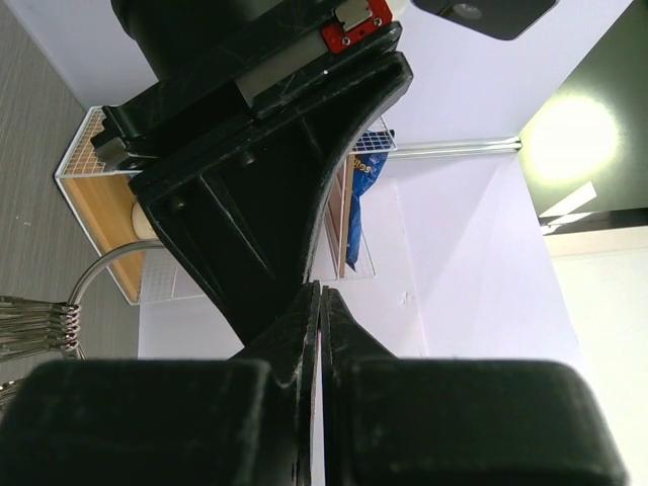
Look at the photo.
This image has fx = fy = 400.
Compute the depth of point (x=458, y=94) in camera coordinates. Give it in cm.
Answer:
About 79.4 cm.
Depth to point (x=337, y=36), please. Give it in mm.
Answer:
About 110 mm.
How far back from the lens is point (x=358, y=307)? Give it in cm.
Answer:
About 83.6 cm.
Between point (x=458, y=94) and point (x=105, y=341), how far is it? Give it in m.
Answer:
About 0.788 m.
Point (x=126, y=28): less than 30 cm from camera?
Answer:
Yes.
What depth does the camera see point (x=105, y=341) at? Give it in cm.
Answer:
About 63.5 cm.
